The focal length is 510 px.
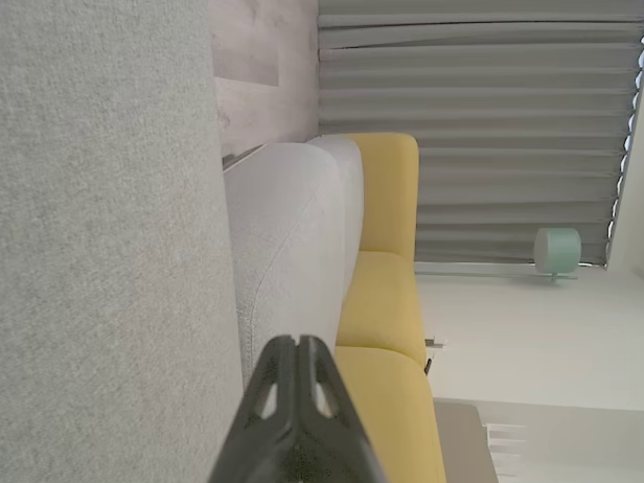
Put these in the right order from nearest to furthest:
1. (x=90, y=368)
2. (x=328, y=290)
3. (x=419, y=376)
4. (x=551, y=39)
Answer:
(x=90, y=368) < (x=328, y=290) < (x=419, y=376) < (x=551, y=39)

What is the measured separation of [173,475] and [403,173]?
2.717m

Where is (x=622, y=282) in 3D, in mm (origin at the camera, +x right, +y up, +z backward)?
(1952, -274, -3399)

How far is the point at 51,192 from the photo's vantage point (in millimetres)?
165

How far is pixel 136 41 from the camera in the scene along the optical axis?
0.763 feet

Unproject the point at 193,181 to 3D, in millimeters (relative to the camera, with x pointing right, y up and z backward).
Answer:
(-74, 34, -298)

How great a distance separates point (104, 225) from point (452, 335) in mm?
2514

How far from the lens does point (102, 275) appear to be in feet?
0.629

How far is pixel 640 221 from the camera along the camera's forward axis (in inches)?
139.39

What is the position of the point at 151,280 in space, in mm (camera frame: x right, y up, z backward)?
(-79, -18, -232)

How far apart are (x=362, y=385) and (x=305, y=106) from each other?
197.0cm

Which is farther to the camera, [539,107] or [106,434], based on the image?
[539,107]

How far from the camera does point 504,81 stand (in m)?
3.465

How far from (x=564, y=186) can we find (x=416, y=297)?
182.8cm

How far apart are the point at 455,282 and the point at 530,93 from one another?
4.259 ft

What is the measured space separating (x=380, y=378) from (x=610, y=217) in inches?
109.55

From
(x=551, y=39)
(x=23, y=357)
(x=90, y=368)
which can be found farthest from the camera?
(x=551, y=39)

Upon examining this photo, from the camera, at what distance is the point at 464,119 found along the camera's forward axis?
3541 millimetres

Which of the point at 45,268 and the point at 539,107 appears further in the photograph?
the point at 539,107

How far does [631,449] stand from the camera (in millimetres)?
1934

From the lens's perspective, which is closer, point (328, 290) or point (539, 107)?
point (328, 290)

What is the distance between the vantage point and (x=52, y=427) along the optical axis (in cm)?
15.7

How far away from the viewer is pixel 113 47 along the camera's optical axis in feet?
0.691
